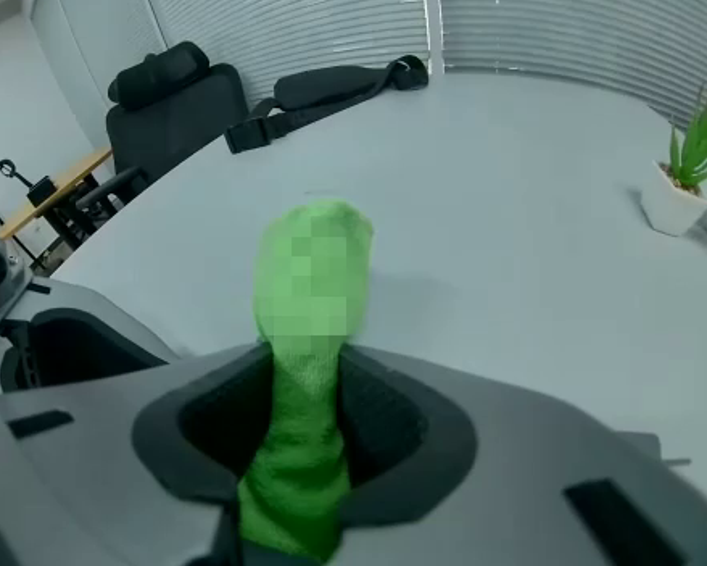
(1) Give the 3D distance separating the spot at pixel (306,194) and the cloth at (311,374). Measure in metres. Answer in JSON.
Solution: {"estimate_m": 0.181}
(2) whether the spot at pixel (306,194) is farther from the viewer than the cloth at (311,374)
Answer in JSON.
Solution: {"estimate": true}
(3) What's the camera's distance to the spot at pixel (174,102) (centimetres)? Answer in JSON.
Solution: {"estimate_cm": 55.4}
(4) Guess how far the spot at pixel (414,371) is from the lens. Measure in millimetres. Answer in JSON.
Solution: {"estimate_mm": 86}
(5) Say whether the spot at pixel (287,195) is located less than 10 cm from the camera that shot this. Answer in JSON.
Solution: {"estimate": false}
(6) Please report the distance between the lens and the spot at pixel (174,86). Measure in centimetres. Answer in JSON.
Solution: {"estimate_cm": 52.5}
